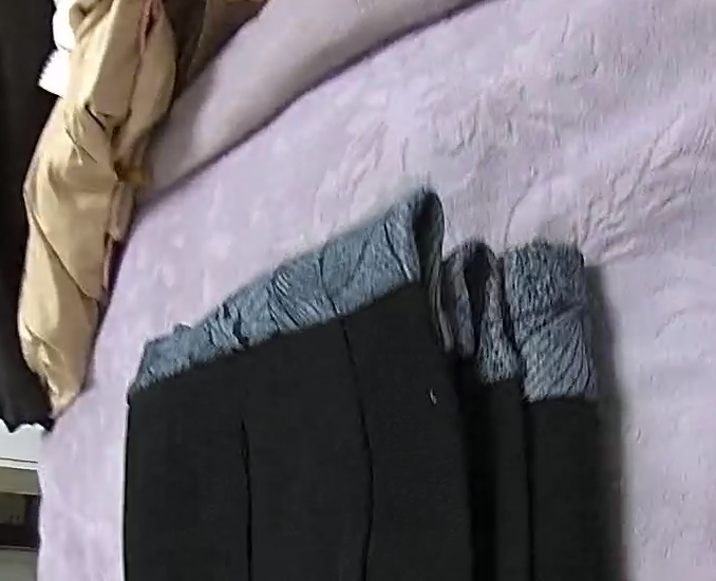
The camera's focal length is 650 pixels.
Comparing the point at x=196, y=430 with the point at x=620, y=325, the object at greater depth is the point at x=196, y=430.
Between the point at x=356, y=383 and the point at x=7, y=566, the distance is 3.560 metres.
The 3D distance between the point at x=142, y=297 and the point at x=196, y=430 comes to 0.305 metres.
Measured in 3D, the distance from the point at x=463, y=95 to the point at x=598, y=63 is 0.071 metres.
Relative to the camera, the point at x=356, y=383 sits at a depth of 0.223 metres.
